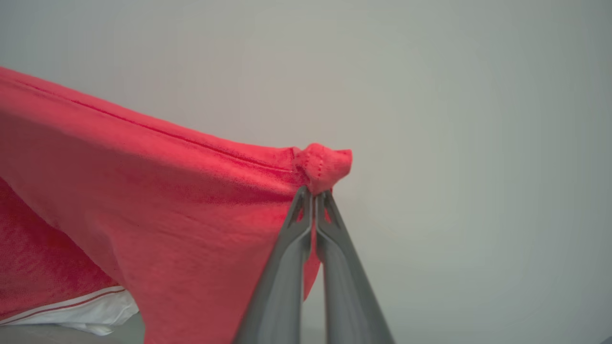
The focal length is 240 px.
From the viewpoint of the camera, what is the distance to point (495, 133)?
0.696 ft

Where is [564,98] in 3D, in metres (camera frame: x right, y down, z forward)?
(0.221, -0.062, 0.188)

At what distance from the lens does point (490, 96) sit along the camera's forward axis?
0.198 m

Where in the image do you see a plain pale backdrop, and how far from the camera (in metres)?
(478, 144), 0.222 metres

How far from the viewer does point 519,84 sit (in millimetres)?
190

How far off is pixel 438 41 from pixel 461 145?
0.331ft

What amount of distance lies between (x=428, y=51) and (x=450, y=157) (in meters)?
0.113

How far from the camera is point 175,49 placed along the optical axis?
227 mm

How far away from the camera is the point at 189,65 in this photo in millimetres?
240

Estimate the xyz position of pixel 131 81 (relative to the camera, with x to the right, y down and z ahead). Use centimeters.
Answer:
(-20.9, -10.7, 27.6)

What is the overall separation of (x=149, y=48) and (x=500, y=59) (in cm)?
32.4

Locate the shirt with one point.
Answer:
[182,200]

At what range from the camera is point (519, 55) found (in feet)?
0.590

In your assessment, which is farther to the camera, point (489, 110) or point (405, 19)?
point (489, 110)

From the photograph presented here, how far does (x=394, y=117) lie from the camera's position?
225 millimetres

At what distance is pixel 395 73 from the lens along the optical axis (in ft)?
0.665

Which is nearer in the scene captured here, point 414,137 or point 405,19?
point 405,19

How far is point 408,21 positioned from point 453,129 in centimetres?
10.5

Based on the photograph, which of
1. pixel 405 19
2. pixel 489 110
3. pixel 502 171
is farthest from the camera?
pixel 502 171
